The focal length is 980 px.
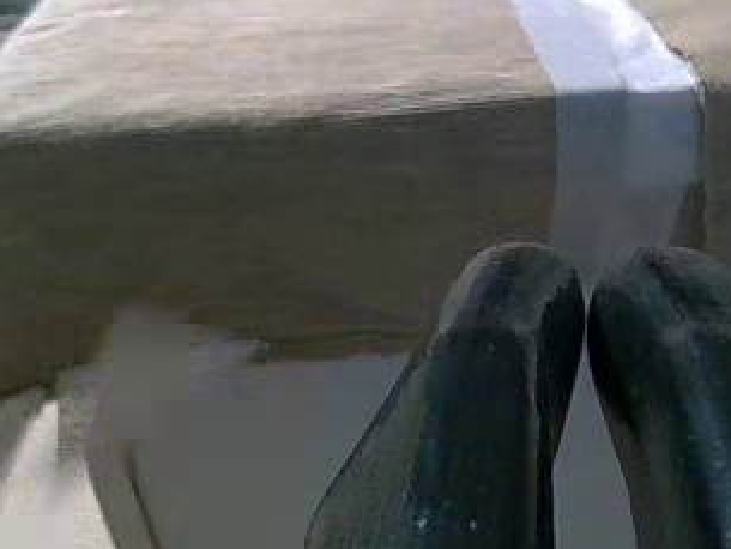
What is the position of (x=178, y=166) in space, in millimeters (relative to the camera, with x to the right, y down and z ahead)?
(-52, -31, 284)

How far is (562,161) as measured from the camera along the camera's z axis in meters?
0.293

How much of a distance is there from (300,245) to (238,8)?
0.107 metres

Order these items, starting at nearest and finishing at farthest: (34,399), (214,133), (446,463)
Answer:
(446,463), (214,133), (34,399)

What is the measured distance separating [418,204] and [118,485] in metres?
0.190

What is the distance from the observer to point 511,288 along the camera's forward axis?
87mm

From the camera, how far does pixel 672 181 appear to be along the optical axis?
30.1 centimetres

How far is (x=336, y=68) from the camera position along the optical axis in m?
0.306

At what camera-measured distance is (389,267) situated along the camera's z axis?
308 mm

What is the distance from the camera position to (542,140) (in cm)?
28.8

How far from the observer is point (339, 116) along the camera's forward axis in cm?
28.2

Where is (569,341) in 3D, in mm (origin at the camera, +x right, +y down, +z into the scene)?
(19, 6, 89)

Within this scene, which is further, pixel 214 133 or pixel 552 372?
pixel 214 133

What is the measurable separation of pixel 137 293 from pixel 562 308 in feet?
0.769

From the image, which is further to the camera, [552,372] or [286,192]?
[286,192]

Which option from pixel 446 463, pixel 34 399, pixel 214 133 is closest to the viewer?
pixel 446 463

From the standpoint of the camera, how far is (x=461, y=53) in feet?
1.021

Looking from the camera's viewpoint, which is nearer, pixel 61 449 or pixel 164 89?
pixel 164 89

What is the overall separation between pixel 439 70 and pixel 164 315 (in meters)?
0.114

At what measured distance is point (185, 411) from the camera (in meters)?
0.337

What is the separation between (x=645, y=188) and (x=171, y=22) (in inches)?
6.84

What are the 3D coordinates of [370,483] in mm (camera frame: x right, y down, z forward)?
(1, 14, 67)

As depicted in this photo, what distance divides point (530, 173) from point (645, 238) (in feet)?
0.175
